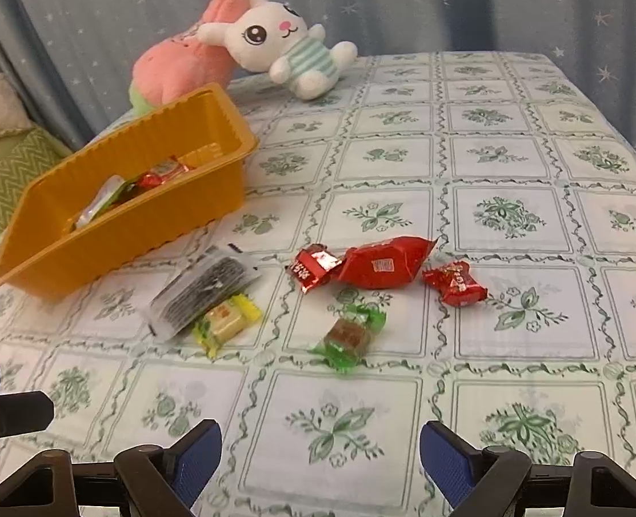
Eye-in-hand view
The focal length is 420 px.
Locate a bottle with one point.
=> I don't see a bottle.
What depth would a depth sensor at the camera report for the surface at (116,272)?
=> About 36.3 cm
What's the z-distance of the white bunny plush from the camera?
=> About 50.3 cm
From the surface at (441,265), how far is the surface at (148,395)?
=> About 20.8 cm
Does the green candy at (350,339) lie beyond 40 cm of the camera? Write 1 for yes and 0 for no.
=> 0
